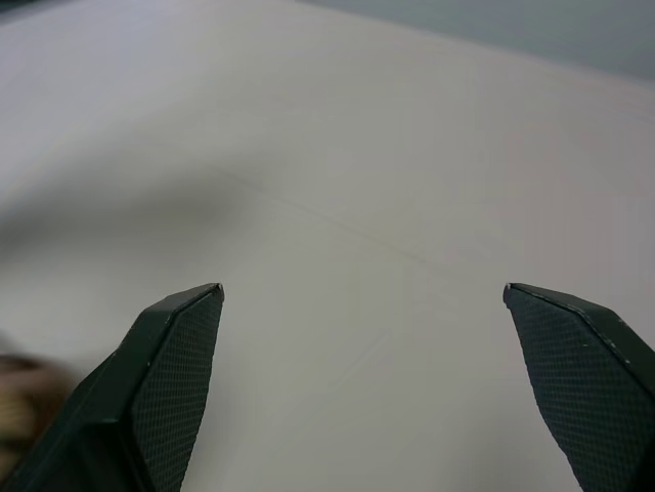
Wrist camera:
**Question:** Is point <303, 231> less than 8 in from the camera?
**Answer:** No

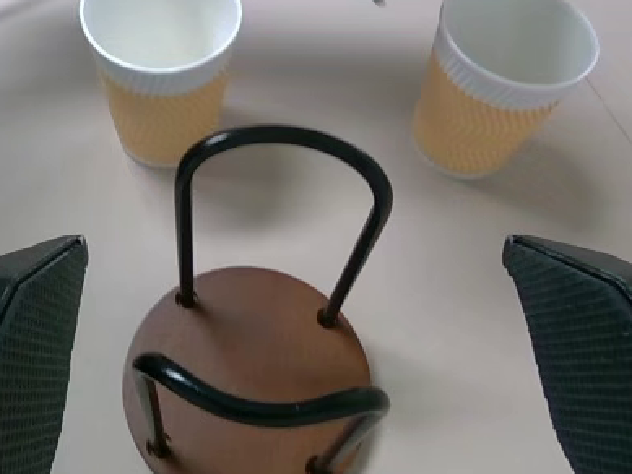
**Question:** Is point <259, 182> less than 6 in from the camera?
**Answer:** No

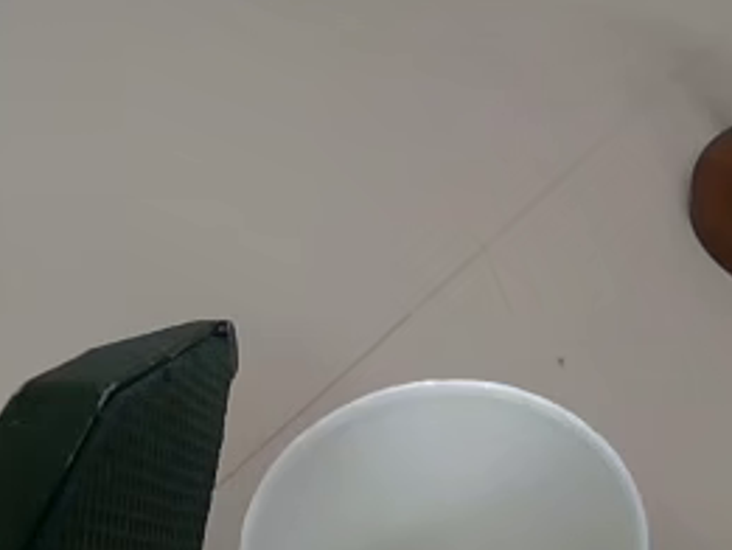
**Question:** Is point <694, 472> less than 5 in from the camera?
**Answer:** No

